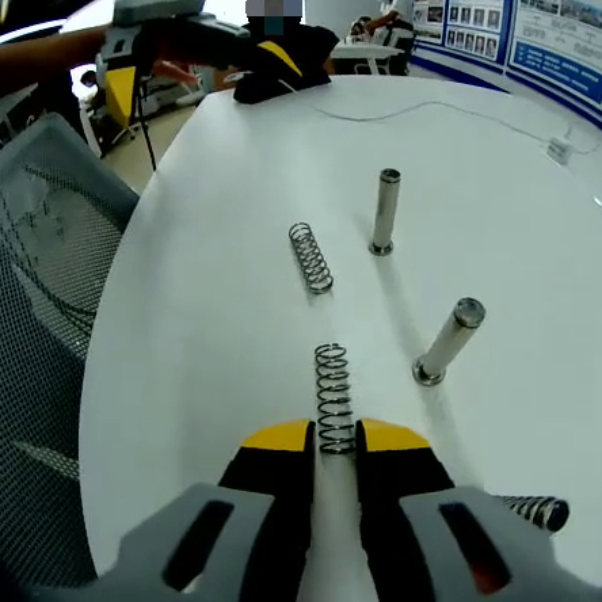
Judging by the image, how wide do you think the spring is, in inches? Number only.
0.6

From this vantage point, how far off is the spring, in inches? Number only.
5.1

